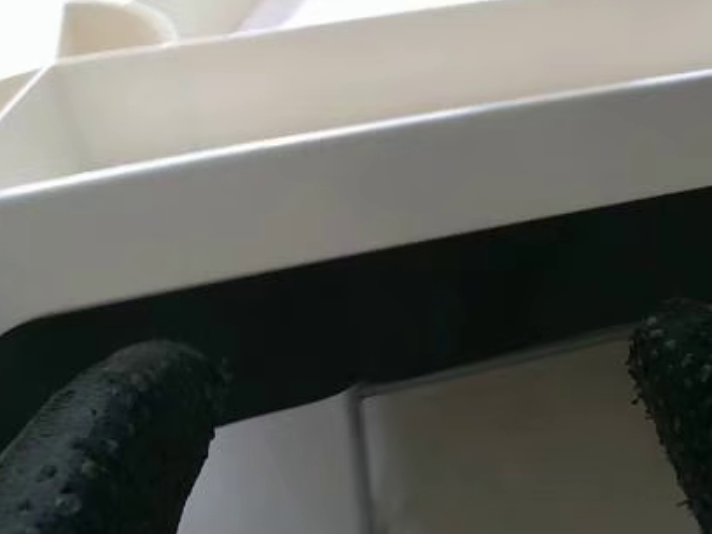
### How much more remote from the camera is the point at (177, 165) than the point at (107, 492)? Round it.
Around 7 cm

### How much more remote from the camera is the point at (219, 251) than the point at (203, 372)? Round it.
Around 5 cm

### What's the straight distance from the point at (177, 165) over to the point at (107, 492)? Round it.
Around 8 cm

### How far away does the point at (203, 191) sit from the point where this was shot? Round it.
Around 14 cm

